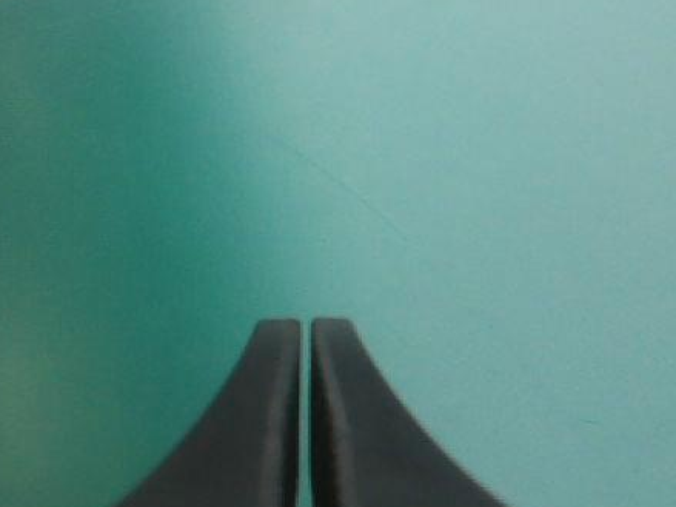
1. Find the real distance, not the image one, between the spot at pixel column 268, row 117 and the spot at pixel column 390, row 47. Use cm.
I get 10.0 centimetres.
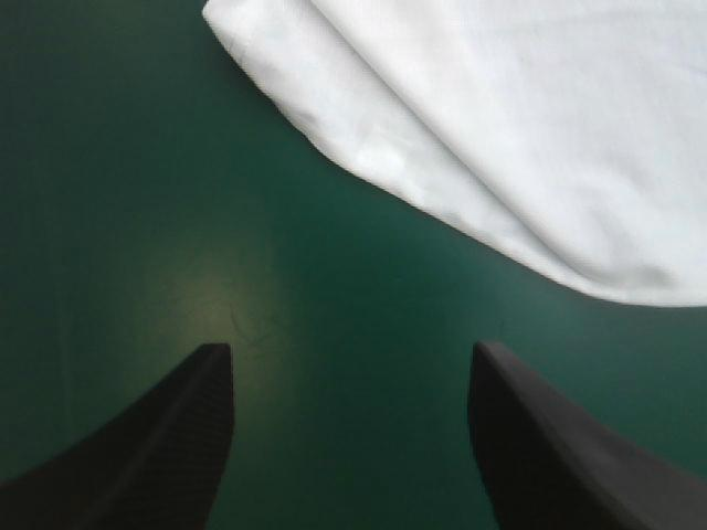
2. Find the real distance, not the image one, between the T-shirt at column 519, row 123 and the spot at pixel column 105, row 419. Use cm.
I get 24.0 centimetres.
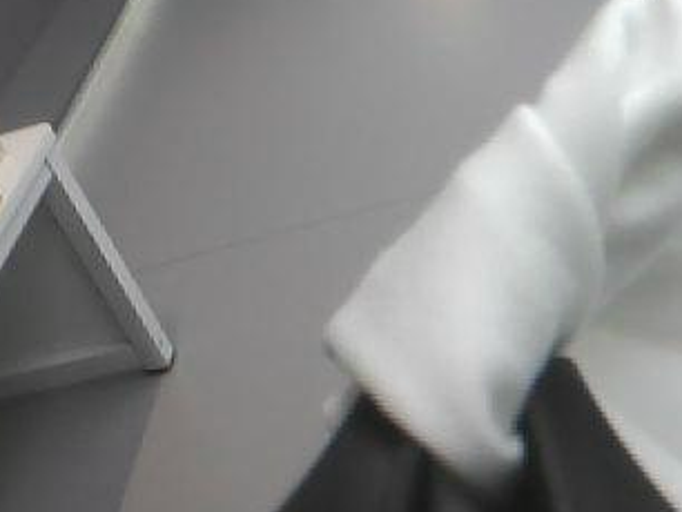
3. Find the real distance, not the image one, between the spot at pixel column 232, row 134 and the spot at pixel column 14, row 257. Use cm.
I get 89.6 centimetres.
